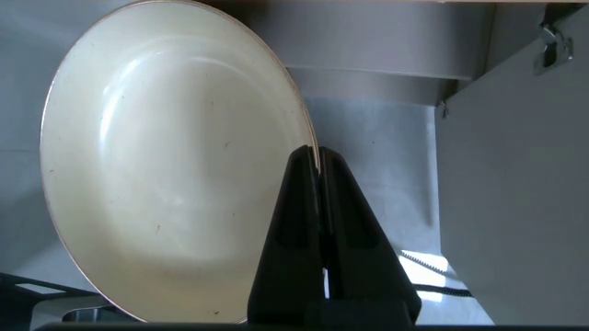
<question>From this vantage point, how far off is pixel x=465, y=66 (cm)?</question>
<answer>About 48.2 centimetres.</answer>
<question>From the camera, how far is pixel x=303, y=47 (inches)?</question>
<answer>About 21.0 inches.</answer>
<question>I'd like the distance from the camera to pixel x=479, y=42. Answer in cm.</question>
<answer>About 47.9 centimetres.</answer>
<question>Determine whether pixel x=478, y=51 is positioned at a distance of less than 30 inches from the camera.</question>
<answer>Yes.</answer>
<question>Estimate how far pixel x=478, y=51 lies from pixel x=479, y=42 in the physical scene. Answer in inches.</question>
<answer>About 0.6 inches.</answer>
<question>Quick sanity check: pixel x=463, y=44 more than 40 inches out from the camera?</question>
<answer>No.</answer>
